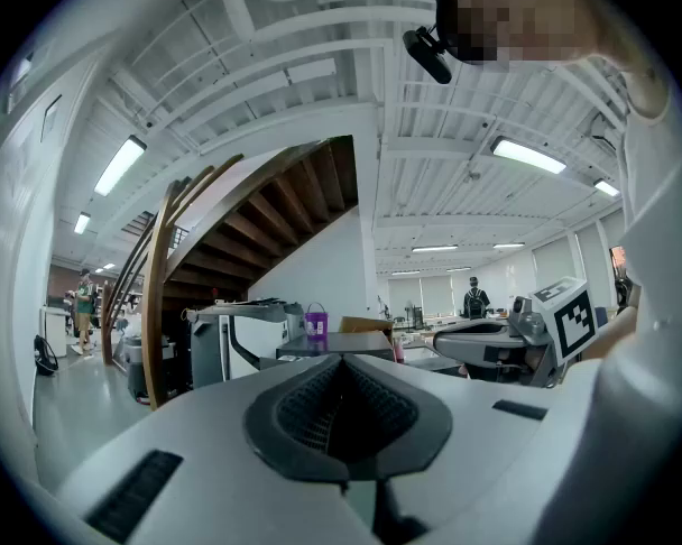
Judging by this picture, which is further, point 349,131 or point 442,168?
point 442,168

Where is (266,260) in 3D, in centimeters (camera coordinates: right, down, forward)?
(-106.9, -16.7, 229.5)

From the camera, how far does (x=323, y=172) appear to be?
159.9cm

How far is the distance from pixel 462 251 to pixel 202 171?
5406mm

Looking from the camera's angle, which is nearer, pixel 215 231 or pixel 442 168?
pixel 215 231

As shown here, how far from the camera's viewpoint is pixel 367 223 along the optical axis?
8.973 ft

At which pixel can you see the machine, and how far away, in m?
[232, 341], 0.927 m

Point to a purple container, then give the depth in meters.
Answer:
[315,320], 1.110 meters

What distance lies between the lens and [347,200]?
2375 millimetres

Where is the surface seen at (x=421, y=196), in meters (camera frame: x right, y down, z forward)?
(1.258, -1.178, 2.368)

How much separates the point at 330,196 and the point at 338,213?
0.37 metres

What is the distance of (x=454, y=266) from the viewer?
4.35m

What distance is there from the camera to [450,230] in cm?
327.0

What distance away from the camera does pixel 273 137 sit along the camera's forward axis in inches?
42.94

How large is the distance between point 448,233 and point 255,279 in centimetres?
397.1

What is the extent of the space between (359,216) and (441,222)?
1684 mm

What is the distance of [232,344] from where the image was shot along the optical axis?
92.1 centimetres

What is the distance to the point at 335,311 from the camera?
2226 millimetres
